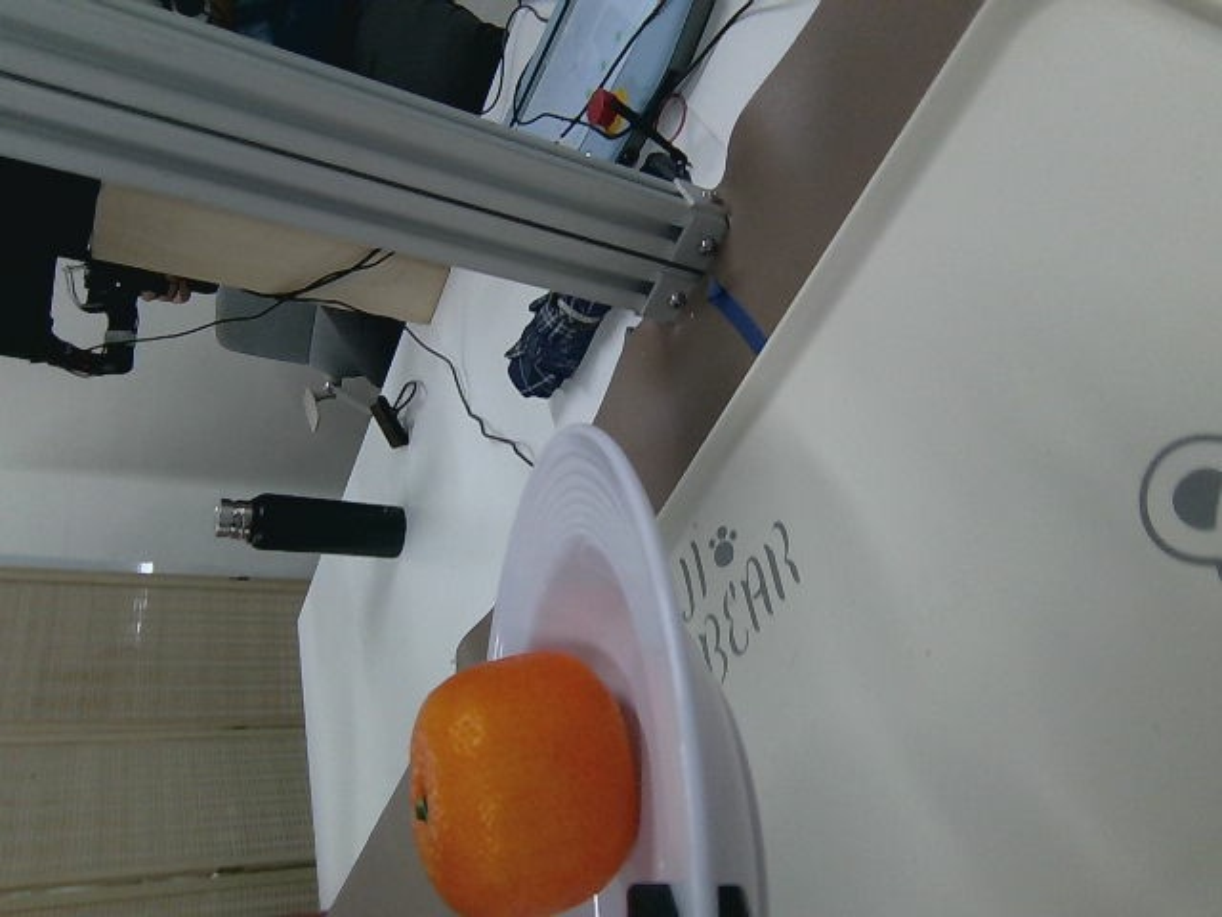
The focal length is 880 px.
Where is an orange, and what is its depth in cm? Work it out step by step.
Position in the image: (524, 763)
Edges: (411, 784), (638, 784)
Size in the image = 638 - 411 = 227 px
True size ≈ 5.1 cm
Distance = focal length × true size / size in the image = 880 × 5.1 / 227 = 19.8 cm
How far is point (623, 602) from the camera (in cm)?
21.7
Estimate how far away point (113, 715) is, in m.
1.827
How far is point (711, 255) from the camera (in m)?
0.457
